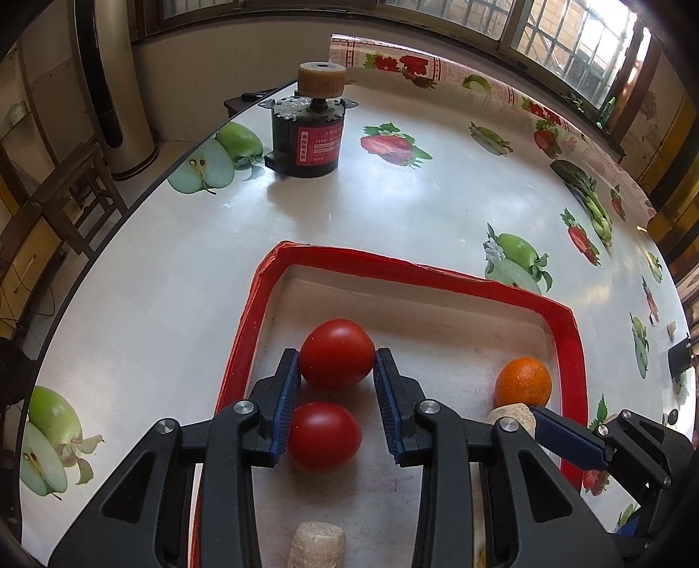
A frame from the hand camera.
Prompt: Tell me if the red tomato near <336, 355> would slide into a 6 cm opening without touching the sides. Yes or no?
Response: yes

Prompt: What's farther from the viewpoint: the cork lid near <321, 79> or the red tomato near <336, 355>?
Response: The cork lid, it's more distant.

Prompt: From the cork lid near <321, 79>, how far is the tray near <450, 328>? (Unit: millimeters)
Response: Somewhere around 182 mm.

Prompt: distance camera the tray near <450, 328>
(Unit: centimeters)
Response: I'd estimate 15.0 cm.

